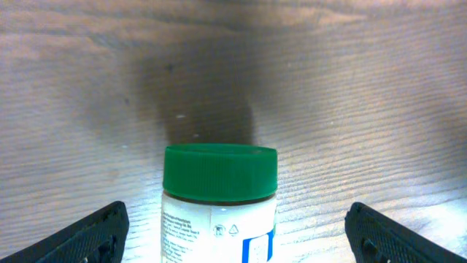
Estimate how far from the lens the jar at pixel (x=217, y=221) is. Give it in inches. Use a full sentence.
In camera coordinates, the jar at pixel (x=217, y=221) has a depth of 4 inches.

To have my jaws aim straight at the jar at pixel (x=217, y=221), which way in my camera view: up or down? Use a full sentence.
In the wrist camera image, pointing straight at the jar at pixel (x=217, y=221) requires the gripper to move down.

